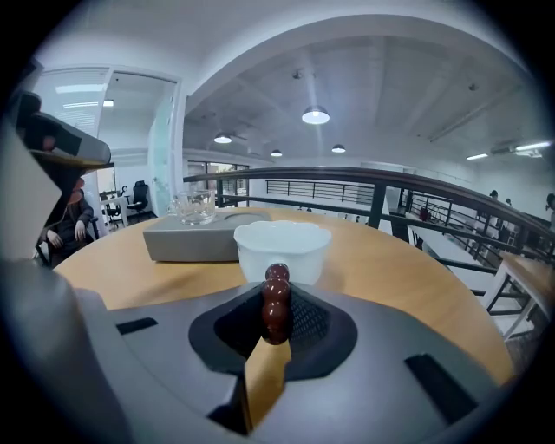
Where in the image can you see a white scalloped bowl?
(282, 248)

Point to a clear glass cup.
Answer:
(192, 205)

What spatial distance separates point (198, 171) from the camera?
4.795m

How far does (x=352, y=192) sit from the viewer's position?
204.04 inches

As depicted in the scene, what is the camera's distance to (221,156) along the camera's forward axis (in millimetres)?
4578

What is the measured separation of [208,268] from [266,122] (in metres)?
5.285

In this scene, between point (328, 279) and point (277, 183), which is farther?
point (277, 183)

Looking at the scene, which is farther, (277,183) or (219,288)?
(277,183)

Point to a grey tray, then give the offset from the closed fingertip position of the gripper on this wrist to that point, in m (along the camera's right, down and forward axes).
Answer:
[187,241], offset (-0.142, -0.018, 0.087)

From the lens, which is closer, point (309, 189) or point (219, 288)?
point (219, 288)

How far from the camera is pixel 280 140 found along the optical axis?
529.9cm

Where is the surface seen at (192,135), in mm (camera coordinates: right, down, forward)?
(-2856, -2854, 3506)

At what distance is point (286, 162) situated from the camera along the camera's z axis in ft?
20.477

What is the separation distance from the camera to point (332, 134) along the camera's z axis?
4565 mm

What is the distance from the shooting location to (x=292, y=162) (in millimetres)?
6109

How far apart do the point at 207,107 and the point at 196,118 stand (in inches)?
26.54

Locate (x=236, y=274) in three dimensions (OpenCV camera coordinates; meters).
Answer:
(-0.066, 0.087, 0.199)

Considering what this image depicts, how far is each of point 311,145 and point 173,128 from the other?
16.678 feet

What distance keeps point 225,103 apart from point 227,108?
0.810 ft

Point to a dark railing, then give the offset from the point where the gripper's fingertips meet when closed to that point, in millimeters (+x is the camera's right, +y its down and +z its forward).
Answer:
(381, 187), offset (539, -221, 450)

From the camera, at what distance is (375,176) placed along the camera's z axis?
21.74 inches
